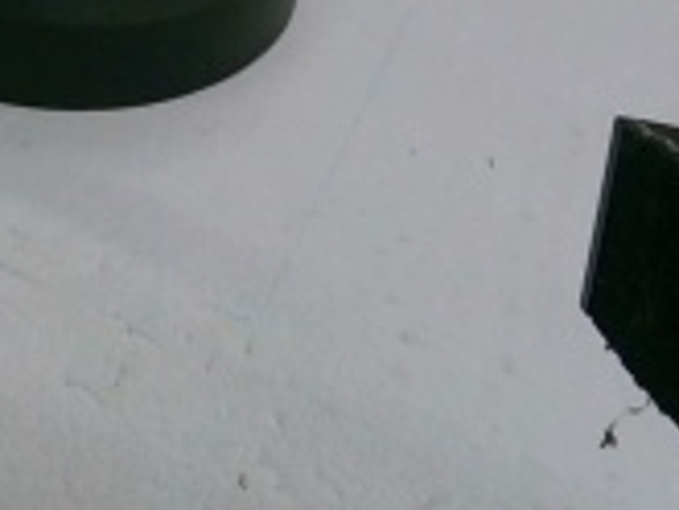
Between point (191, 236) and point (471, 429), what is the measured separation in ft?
0.268

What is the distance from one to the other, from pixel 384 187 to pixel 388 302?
0.040m

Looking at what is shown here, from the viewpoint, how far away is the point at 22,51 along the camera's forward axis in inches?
9.19

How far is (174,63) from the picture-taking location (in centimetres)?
25.1

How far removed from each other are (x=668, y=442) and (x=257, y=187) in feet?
0.378

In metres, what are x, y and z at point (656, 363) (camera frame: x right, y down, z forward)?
(0.033, 0.012, 0.104)

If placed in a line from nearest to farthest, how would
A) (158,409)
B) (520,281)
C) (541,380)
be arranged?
(158,409), (541,380), (520,281)

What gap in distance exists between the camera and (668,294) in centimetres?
10.2

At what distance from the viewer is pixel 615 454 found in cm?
20.9

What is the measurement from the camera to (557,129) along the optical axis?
0.284 meters

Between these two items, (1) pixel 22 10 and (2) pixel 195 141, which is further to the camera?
(1) pixel 22 10

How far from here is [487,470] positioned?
20.0cm

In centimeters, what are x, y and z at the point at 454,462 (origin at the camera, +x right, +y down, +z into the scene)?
(2.3, 4.4, 20.0)

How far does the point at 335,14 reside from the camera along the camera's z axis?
30.5cm

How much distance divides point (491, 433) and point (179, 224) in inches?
3.56

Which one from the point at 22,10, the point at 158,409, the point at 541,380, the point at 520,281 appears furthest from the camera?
the point at 22,10

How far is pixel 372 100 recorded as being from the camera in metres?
0.278

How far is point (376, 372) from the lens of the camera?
21.1 centimetres

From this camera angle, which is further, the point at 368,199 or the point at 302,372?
the point at 368,199

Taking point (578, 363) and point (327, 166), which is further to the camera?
point (327, 166)

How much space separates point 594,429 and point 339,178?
0.091m

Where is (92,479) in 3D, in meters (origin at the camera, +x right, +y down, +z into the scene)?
(-0.050, 0.046, 0.179)

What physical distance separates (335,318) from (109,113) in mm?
93
